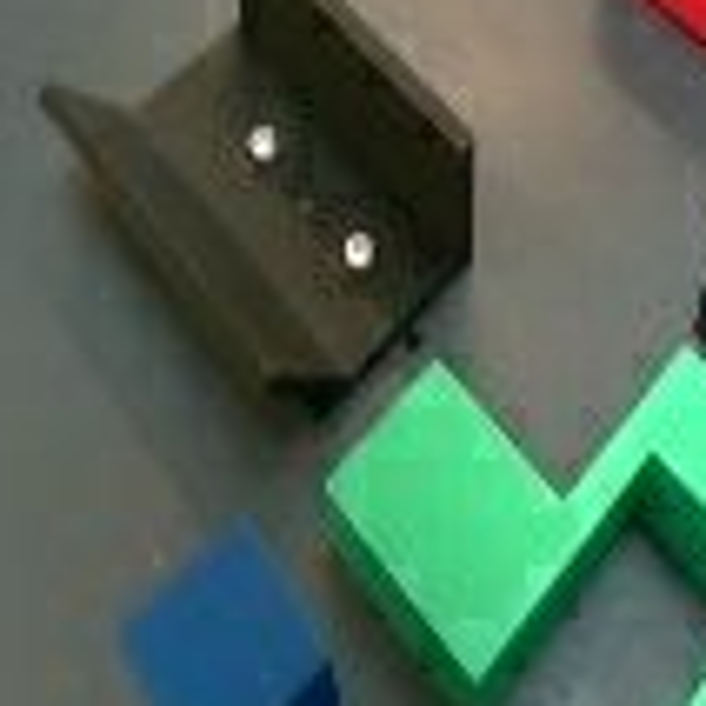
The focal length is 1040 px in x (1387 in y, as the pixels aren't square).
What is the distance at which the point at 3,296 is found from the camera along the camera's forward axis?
364mm

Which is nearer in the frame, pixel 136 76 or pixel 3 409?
pixel 3 409

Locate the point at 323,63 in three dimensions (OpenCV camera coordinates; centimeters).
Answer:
(-1.0, -7.5, 35.8)

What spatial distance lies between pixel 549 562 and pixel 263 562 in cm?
9.9

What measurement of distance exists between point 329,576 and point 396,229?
9.5 centimetres

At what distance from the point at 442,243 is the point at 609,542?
0.314ft

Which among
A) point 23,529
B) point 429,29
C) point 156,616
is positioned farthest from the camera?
point 429,29

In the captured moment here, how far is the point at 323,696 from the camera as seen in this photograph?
0.679ft

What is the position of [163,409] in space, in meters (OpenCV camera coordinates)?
(-0.060, 0.013, 0.341)

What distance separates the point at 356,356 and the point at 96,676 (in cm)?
10.5

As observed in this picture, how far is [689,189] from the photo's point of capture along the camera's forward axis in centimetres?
36.2

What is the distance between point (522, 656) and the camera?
291 mm

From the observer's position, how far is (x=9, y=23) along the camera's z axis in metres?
0.419

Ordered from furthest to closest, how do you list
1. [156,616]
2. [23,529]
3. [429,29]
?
1. [429,29]
2. [23,529]
3. [156,616]

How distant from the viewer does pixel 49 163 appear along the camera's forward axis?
38.7 centimetres

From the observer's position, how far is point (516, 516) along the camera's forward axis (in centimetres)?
28.4

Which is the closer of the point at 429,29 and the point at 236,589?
the point at 236,589

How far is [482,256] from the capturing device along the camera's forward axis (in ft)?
1.170

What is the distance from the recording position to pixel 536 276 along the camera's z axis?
35.2 cm

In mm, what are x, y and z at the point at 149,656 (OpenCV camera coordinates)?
(-38, 43, 203)

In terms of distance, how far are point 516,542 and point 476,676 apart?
0.099 feet

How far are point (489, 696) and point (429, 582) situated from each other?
0.100 feet

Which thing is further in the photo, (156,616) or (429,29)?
(429,29)
